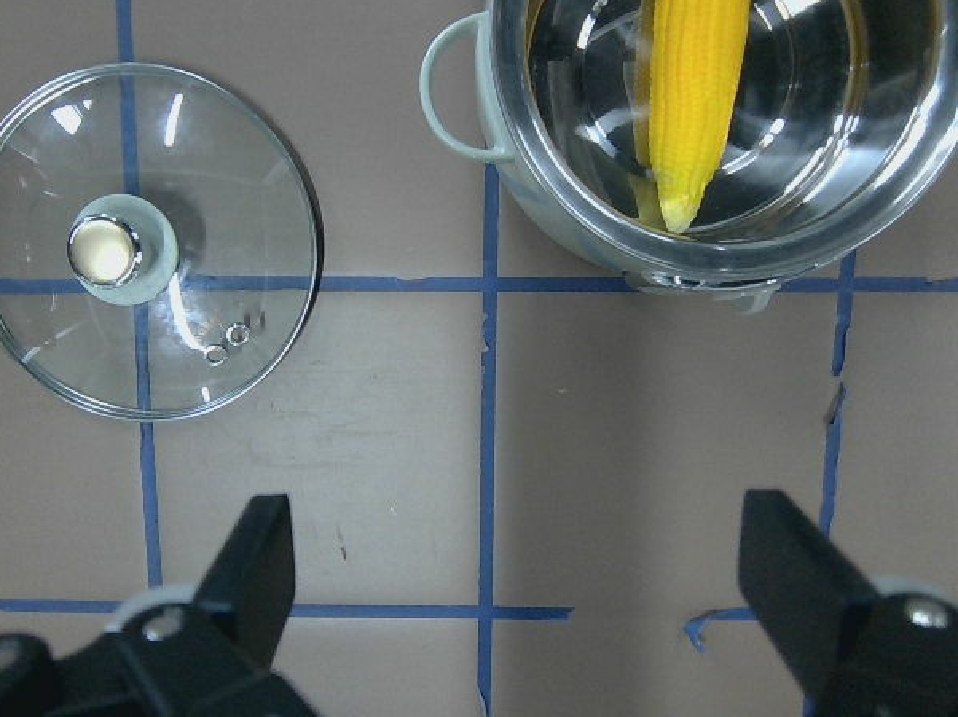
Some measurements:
delta to the corn (gripper frame) (inches; count right and up and forward as positive): (4.2, 4.7, 10.4)
fingertip-to-lid lateral offset (inches; count right as positive): -8.2
range to the pot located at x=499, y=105 from gripper tips (inches): 9.0
estimated depth of the lid (inches): 17.7
Gripper-view vertical move to the lid: up
